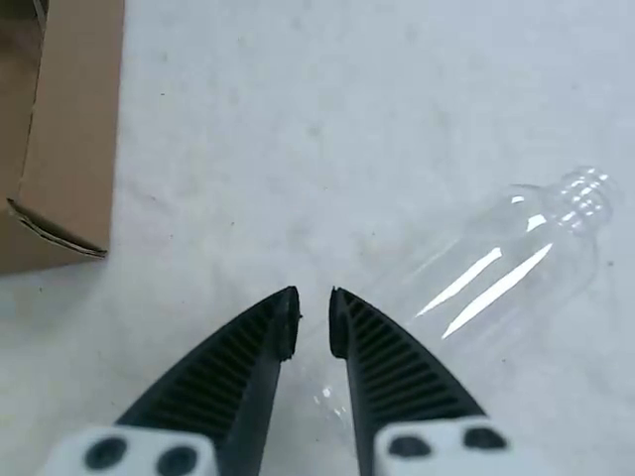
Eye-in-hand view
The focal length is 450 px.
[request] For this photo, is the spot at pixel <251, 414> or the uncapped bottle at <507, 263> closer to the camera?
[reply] The spot at pixel <251, 414>
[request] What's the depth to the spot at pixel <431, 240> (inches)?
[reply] ~6.8 inches
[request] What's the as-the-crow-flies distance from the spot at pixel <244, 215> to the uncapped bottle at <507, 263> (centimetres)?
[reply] ~10.5 centimetres
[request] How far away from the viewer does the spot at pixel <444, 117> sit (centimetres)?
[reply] ~19.2 centimetres
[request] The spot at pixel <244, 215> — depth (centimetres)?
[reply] ~18.6 centimetres
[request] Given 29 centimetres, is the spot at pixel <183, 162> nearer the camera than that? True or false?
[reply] True
